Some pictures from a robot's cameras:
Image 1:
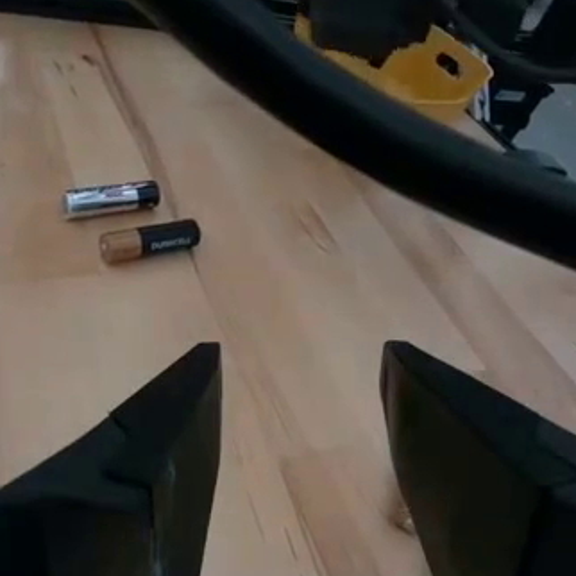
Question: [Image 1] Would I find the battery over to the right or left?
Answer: left

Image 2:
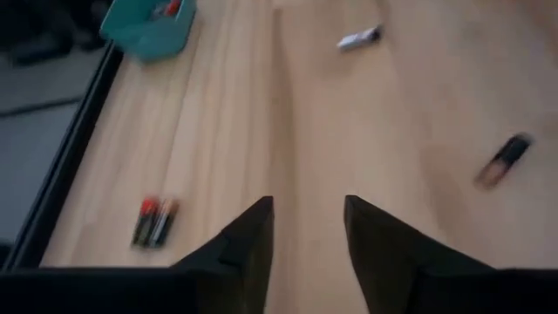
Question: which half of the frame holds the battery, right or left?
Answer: left

